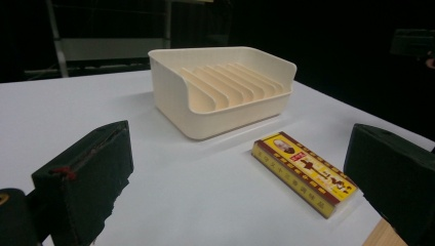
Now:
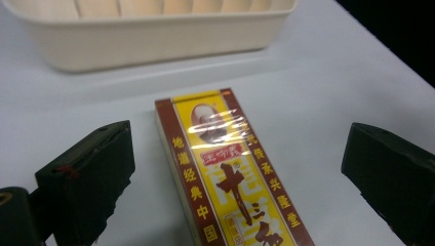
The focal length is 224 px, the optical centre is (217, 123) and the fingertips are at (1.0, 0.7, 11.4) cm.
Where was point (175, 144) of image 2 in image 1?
[276, 155]
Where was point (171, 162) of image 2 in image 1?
[276, 165]
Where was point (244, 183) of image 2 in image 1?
[314, 165]
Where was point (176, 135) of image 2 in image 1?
[274, 152]
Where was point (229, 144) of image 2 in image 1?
[298, 152]
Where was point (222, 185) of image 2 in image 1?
[305, 167]
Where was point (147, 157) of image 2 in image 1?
[258, 170]
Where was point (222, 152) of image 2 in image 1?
[297, 156]
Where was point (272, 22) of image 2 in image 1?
[284, 98]
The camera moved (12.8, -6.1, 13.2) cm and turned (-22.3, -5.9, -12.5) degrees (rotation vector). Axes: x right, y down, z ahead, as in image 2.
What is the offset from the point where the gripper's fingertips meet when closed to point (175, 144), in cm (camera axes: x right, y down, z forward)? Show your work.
Match in image 1: (276, 155)
Lens distortion: small
Corrected for the turn = (276, 155) rotated by (22.3, 5.9, 12.5) degrees = (303, 82)
Parallax in x = 303 − 175 = 128 px
Pixels from centre = 303 − 217 = 86 px
Depth = (focal length × move right − pixels from centre × move ahead) ÷ parallax = (224 × 12.8 − 86 × 13.2) ÷ 128 = (2867.2 − 1135.2) ÷ 128 = 1732 ÷ 128 = 13.5 cm
Right of the camera = (x − centre x) × depth ÷ focal length = (175 − 217) × 13.5 ÷ 224 = -2.5 cm
Down from the camera = (y − centre y) × depth ÷ focal length = (144 − 123) × 13.5 ÷ 224 = 1.3 cm
From the fingertips = (right, down, depth) − fingertips = (-2.5, 1.3, 13.5) − (1.0, 0.7, 11.4) = (-3.5, 0.6, 2.1) cm
Between the fingers? no
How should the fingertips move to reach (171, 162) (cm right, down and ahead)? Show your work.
Match in image 1: (276, 165)
Lens distortion: small
Corrected for the turn = (276, 165) rotated by (22.3, 5.9, 12.5) degrees = (300, 92)
Parallax in x = 300 − 171 = 129 px
Pixels from centre = 300 − 217 = 83 px
Depth = (focal length × move right − pixels from centre × move ahead) ÷ parallax = (224 × 12.8 − 83 × 13.2) ÷ 129 = (2867.2 − 1095.6) ÷ 129 = 1771.6 ÷ 129 = 13.7 cm
Right of the camera = (x − centre x) × depth ÷ focal length = (171 − 217) × 13.7 ÷ 224 = -2.8 cm
Down from the camera = (y − centre y) × depth ÷ focal length = (162 − 123) × 13.7 ÷ 224 = 2.4 cm
From the fingertips = (right, down, depth) − fingertips = (-2.8, 2.4, 13.7) − (1.0, 0.7, 11.4) = (-3.8, 1.7, 2.3) cm
Between the fingers? no
